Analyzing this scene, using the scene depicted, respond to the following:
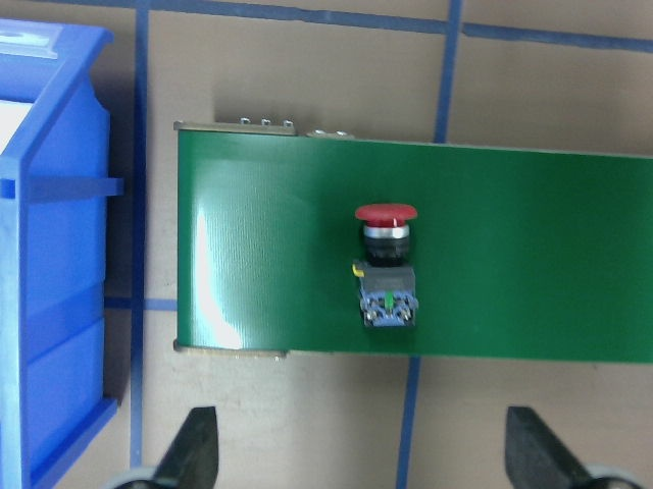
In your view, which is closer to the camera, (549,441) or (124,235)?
(549,441)

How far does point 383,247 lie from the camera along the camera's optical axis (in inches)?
12.33

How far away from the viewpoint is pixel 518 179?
12.63 inches

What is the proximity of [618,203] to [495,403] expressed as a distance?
201 millimetres

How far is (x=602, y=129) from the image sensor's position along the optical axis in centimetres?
38.5

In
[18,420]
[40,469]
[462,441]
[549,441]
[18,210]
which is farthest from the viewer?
[462,441]

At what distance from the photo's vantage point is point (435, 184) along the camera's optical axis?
320 mm

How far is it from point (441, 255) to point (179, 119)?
0.230 metres

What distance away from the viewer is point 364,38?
0.370m

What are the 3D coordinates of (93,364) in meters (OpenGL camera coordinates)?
(-0.189, -0.095, -0.380)

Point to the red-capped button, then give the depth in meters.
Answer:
(387,267), 0.314 meters

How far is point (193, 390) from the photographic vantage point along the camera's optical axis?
412 mm

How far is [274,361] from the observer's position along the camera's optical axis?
410 mm

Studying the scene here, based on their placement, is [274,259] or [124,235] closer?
[274,259]

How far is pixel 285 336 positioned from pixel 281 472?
0.549 feet

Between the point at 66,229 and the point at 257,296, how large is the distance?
135mm

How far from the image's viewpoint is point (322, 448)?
1.388 feet

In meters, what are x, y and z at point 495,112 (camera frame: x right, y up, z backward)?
(0.134, 0.108, -0.381)
